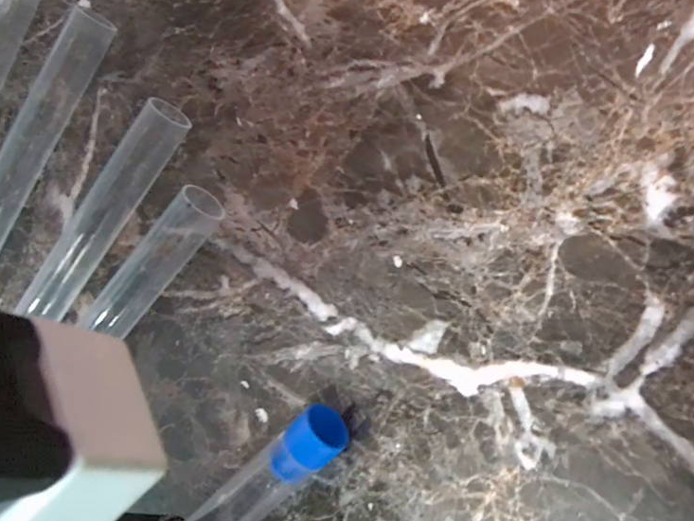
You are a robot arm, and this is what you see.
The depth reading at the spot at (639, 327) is 14.7 centimetres.
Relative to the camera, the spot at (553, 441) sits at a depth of 15.7 centimetres.
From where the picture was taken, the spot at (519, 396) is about 16.5 centimetres away.
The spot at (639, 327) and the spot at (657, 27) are 7.4 centimetres apart.
